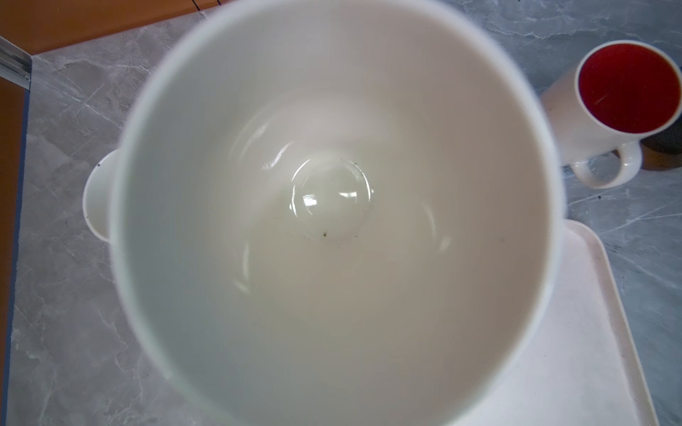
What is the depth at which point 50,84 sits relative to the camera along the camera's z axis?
1.280 ft

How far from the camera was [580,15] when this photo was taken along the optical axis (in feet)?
1.02

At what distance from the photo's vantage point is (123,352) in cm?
30.7

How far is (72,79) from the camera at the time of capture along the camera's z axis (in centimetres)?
38.7

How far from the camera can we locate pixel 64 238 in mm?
343

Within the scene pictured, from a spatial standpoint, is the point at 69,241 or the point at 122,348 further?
the point at 69,241

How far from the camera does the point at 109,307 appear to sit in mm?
318

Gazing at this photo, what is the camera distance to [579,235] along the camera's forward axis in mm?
264

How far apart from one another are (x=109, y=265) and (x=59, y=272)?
0.259ft

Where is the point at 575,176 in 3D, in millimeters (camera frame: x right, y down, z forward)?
(275, -34, 270)

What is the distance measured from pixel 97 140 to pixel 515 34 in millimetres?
612

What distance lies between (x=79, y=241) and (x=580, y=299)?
633 mm

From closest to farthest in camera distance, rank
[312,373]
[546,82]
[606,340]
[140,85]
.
1. [312,373]
2. [606,340]
3. [546,82]
4. [140,85]

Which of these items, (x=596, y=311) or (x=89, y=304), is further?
(x=89, y=304)

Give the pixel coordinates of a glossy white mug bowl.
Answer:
[332,206]

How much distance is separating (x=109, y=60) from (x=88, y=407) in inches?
18.43

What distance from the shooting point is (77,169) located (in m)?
0.36

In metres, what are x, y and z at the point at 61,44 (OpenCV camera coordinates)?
(-0.474, -0.269, 0.417)
